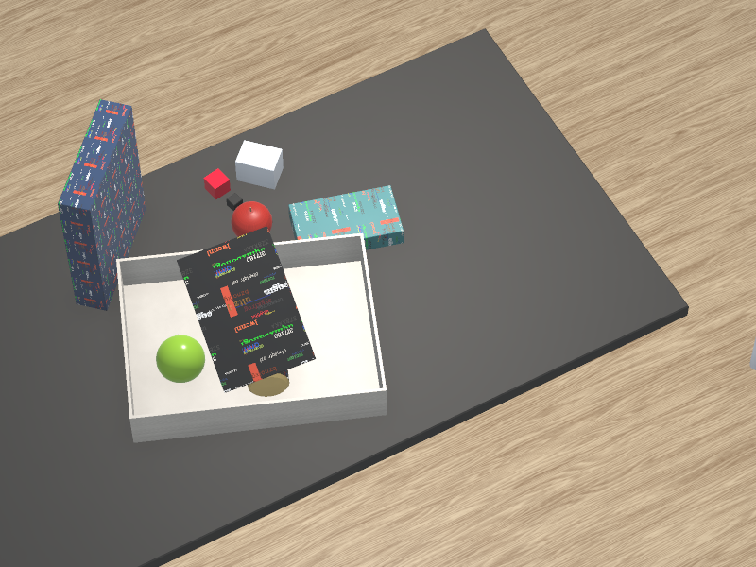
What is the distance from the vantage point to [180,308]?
410.4 cm

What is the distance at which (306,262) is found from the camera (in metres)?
4.139

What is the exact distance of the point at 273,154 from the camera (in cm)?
421.3

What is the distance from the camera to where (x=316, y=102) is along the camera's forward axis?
4.341 meters

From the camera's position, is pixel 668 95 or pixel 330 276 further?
pixel 668 95

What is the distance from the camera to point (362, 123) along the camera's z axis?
431.6 cm

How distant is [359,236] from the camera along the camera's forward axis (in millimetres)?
4097

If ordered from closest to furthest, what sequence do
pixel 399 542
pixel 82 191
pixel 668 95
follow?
pixel 82 191 → pixel 399 542 → pixel 668 95

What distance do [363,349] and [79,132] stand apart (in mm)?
1496

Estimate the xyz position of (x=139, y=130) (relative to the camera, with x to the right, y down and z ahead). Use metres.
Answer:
(-0.506, -0.323, 5.363)

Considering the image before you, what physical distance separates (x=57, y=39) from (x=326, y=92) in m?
0.605

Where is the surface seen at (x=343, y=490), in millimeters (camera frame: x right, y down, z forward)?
(-67, 400, 4880)

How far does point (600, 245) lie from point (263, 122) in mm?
1374

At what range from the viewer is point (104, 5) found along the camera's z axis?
5554 mm

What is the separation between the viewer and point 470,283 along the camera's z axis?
13.561ft

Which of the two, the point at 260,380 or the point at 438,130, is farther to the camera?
the point at 438,130

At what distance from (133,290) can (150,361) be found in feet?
0.460
